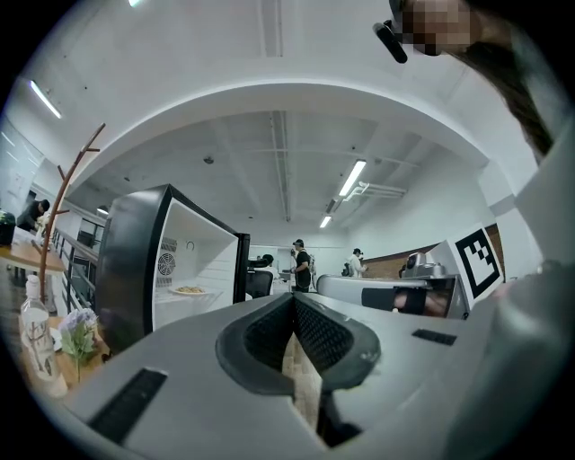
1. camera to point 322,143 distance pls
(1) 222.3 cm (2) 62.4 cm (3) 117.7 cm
1
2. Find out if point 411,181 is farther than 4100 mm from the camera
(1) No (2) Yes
1
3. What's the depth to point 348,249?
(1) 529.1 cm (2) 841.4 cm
1
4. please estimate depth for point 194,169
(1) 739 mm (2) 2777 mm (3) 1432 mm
2
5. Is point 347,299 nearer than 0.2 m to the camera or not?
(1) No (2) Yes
2
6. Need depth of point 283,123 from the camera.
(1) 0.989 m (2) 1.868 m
2
